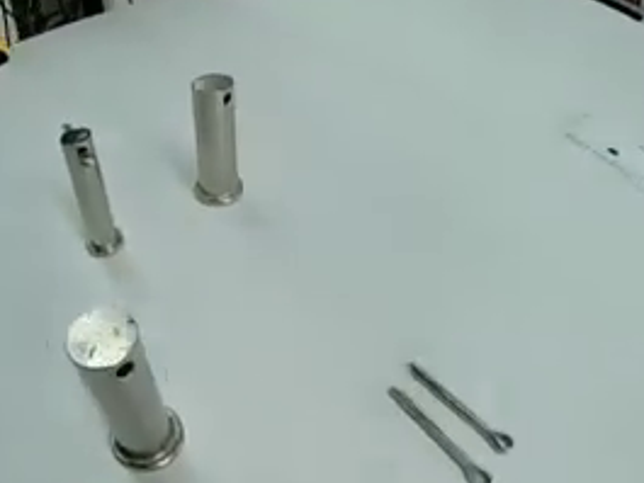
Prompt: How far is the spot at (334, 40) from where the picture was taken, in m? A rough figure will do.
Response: I'd estimate 0.44 m.

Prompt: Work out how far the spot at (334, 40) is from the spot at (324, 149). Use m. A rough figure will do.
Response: Best guess: 0.18 m.

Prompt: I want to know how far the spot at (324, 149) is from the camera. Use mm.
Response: That's 302 mm.

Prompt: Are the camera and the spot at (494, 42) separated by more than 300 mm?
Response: Yes

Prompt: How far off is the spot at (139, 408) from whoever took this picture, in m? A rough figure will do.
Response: Somewhere near 0.13 m.

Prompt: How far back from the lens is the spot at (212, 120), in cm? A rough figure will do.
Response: Close to 23 cm.

